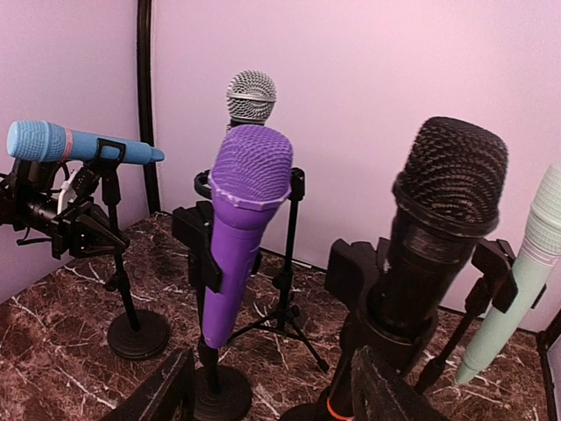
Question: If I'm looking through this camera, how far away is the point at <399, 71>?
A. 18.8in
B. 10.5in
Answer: A. 18.8in

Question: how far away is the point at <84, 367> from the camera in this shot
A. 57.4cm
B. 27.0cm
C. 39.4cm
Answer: C. 39.4cm

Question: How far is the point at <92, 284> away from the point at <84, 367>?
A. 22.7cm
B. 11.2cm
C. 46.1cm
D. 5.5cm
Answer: A. 22.7cm

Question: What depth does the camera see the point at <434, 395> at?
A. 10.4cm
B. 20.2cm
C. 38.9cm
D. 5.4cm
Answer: C. 38.9cm

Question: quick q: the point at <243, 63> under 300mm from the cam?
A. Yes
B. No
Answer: B. No

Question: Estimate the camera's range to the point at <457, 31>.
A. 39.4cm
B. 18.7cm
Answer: A. 39.4cm

